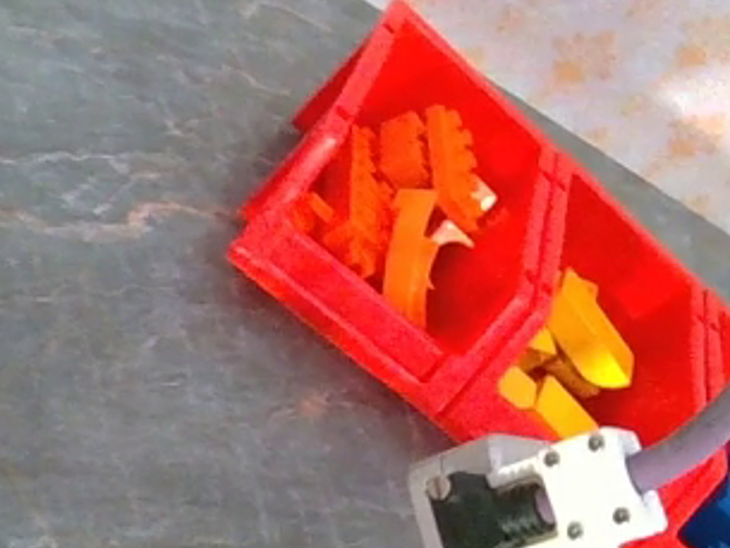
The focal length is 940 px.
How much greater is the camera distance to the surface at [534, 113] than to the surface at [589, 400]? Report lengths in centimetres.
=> 20.9 cm
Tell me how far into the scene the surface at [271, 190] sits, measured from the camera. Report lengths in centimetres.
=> 42.8 cm
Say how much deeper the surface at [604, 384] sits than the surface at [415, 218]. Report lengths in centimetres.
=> 7.4 cm
